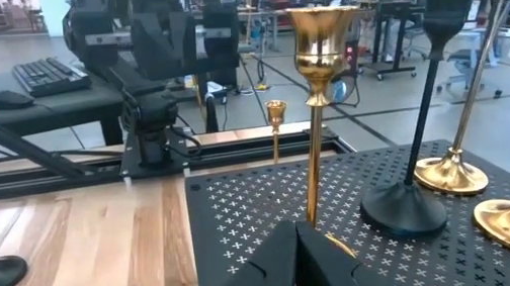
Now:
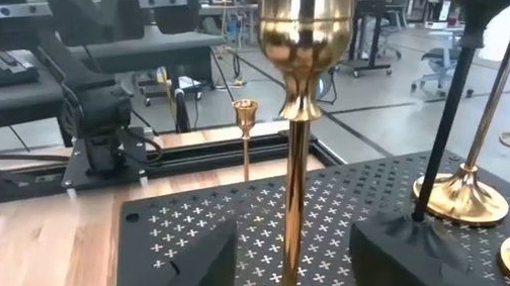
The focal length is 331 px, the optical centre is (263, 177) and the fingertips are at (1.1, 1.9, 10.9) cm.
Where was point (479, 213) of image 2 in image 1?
[464, 185]
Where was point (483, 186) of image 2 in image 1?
[468, 165]
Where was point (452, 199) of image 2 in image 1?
[444, 175]
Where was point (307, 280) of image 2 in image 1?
[325, 227]
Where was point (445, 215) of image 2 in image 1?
[437, 188]
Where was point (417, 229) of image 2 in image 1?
[407, 190]
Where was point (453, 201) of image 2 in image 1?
[445, 177]
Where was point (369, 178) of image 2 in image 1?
[378, 161]
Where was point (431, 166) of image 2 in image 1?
[416, 143]
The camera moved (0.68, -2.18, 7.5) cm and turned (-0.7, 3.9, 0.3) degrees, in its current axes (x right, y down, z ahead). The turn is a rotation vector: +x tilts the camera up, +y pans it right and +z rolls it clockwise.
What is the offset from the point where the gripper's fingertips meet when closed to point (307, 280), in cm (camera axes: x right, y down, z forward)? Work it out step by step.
Match in image 1: (325, 227)
Lens distortion: small
Without the rotation = (325, 227) rotated by (0.7, -3.9, -0.3) degrees = (302, 222)
Shift in y = 222 - 280 = -58 px
Pixels from centre = 222 - 177 = 45 px
Depth = (focal length · move down - pixels from centre · move ahead) / shift = (331 · (-2.18) - 45 · 7.5) / (-58) = (-721.58 - 337.5) / (-58) = -1059.08 / (-58) = 18.3 cm
Right of the camera = (x - centre x) · depth / focal length = (307 - 263) · 18.3 / 331 = 2.4 cm
Down from the camera = (y - centre y) · depth / focal length = (280 - 177) · 18.3 / 331 = 5.7 cm
Offset = (right, down, depth) - fingertips = (2.4, 5.7, 18.3) - (1.1, 1.9, 10.9) = (1.3, 3.8, 7.4) cm
If I closed now, would that point be between the fingertips? no
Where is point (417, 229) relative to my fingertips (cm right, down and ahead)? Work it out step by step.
Match in image 1: (407, 190)
Lens distortion: small
Without the rotation = (407, 190) rotated by (0.7, -3.9, -0.3) degrees = (381, 185)
Shift in y = 185 - 229 = -44 px
Pixels from centre = 185 - 177 = 8 px
Depth = (focal length · move down - pixels from centre · move ahead) / shift = (331 · (-2.18) - 8 · 7.5) / (-44) = (-721.58 - 60) / (-44) = -781.58 / (-44) = 17.8 cm
Right of the camera ≈ 8.4 cm
Down from the camera ≈ 2.9 cm
Offset = (right, down, depth) - fingertips = (8.4, 2.9, 17.8) - (1.1, 1.9, 10.9) = (7.3, 1.0, 6.9) cm
If I closed now, would that point be between the fingertips? no
